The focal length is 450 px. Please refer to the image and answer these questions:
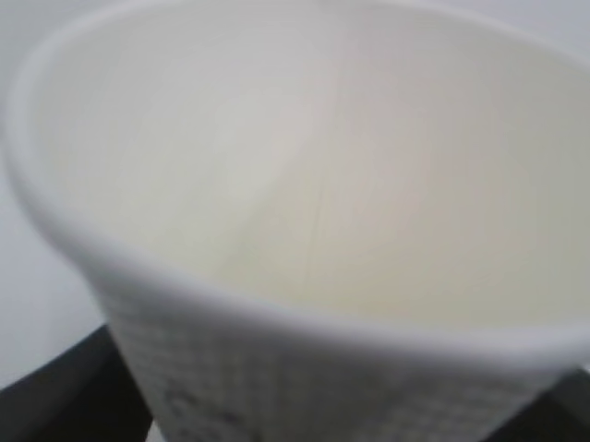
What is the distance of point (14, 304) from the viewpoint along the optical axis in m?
0.154

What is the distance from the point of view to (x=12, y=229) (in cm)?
18.0

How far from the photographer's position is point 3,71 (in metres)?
0.241

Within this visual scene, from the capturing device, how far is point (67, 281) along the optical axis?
0.164 metres

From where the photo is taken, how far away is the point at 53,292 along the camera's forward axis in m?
0.160

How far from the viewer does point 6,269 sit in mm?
165

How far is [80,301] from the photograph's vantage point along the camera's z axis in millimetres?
158

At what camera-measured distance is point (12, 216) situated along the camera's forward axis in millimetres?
185
